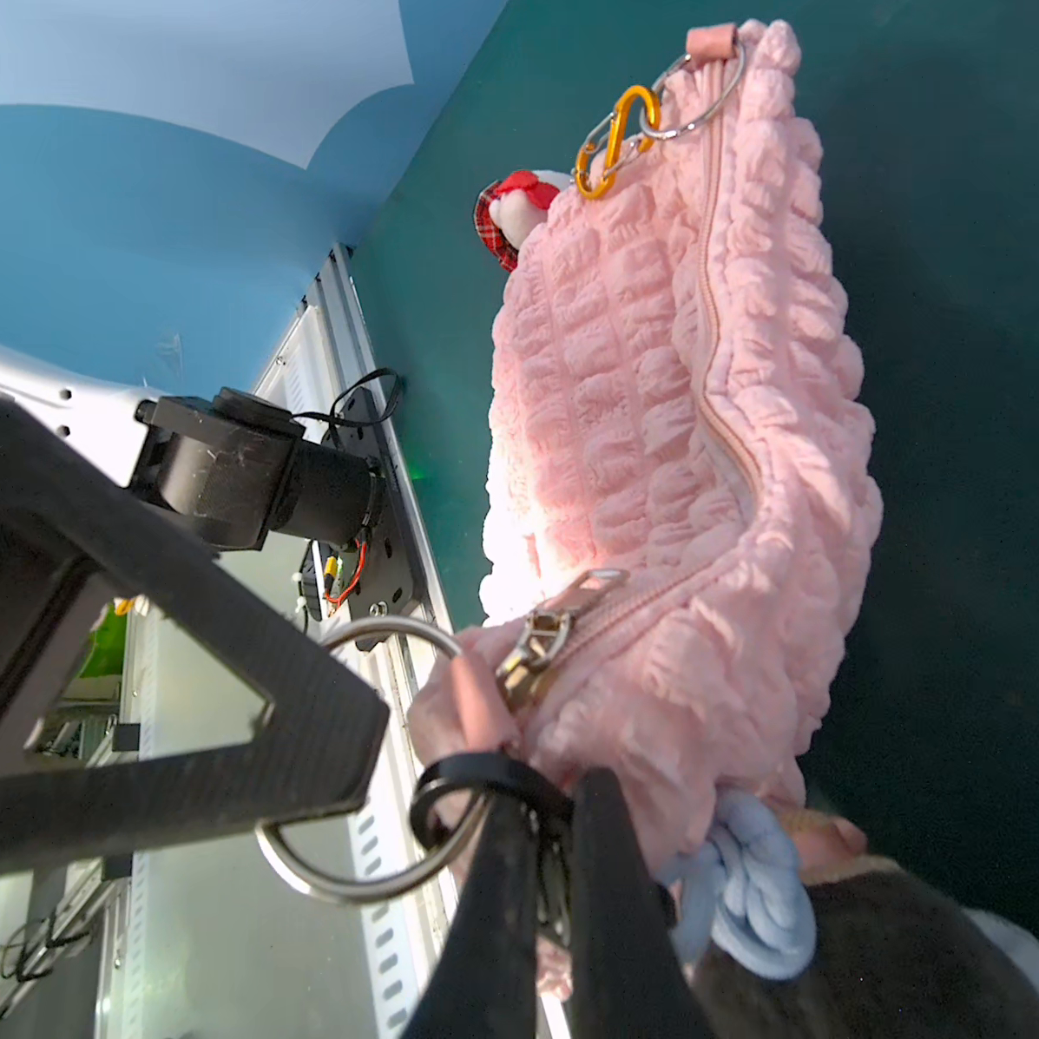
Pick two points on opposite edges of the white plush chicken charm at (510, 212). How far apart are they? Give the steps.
Actual size ≈ 5.1 cm
Endpoints: (487, 246), (539, 171)
Apparent size = √((539 − 487)² + (246 − 171)²) = 91 px
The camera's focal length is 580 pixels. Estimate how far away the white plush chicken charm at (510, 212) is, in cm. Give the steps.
Depth = focal length × actual size ÷ apparent size = 580 × 5.1 ÷ 91 = 32.5 cm
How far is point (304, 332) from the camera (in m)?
0.62
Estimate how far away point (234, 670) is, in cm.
9.1
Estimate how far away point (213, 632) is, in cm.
9.1
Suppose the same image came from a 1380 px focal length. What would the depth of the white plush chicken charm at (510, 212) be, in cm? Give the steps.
Depth = focal length × actual size ÷ apparent size = 1380 × 5.1 ÷ 91 = 77.3 cm
